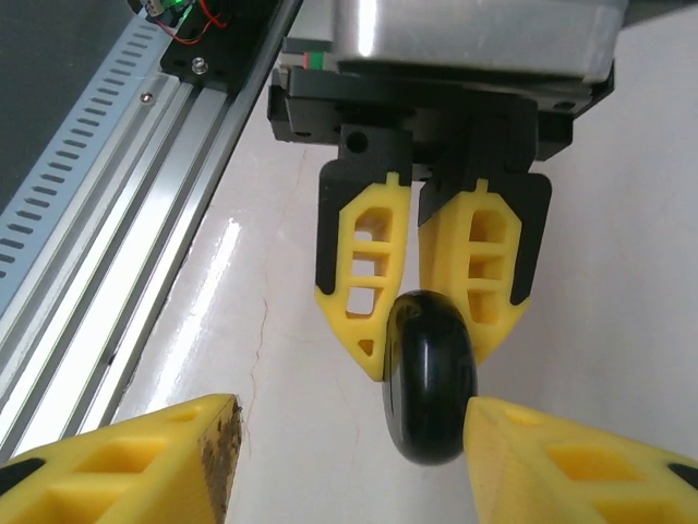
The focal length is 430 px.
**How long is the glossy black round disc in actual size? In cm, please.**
It comes to about 4.6 cm.

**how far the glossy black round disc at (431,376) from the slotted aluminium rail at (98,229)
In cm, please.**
About 28.0 cm, straight-line.

